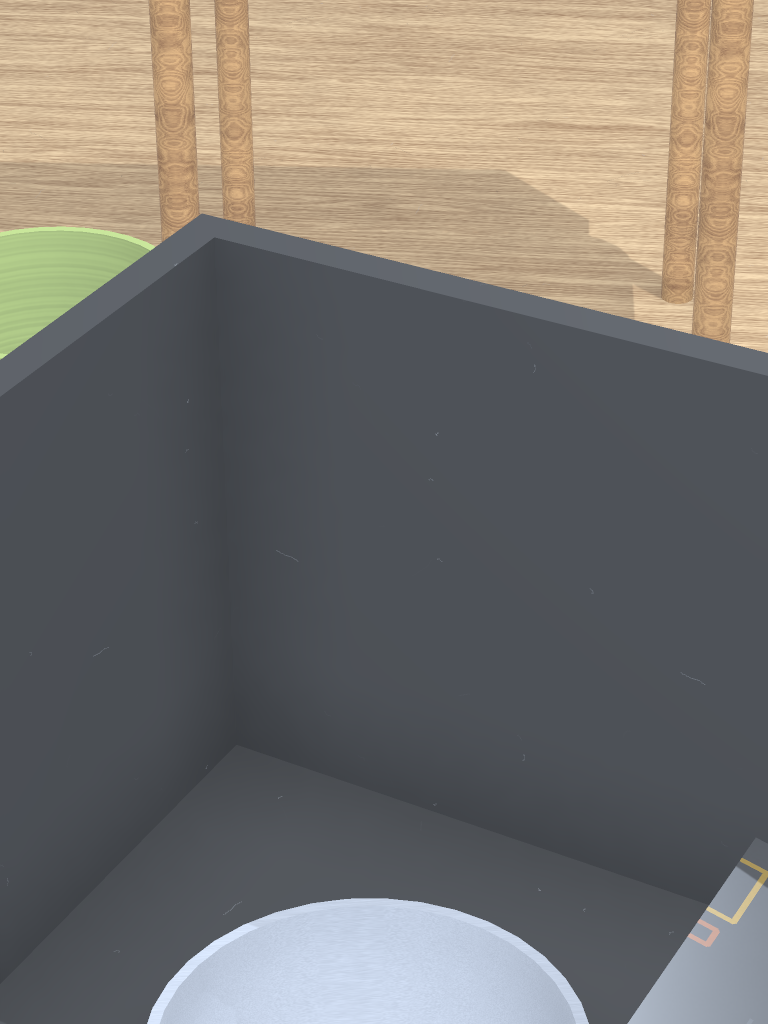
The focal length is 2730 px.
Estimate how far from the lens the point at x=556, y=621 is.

72.4 centimeters.

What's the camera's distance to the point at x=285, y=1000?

69.1 centimeters.

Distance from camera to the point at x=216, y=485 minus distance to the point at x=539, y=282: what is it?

-164.4 centimeters.

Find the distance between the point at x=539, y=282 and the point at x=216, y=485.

166.5 centimeters.

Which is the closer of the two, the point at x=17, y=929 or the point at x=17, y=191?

The point at x=17, y=929.

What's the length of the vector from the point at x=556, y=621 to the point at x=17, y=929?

16.4 centimeters.

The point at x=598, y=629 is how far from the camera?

71.8 centimeters.

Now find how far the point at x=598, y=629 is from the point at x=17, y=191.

191.6 centimeters.

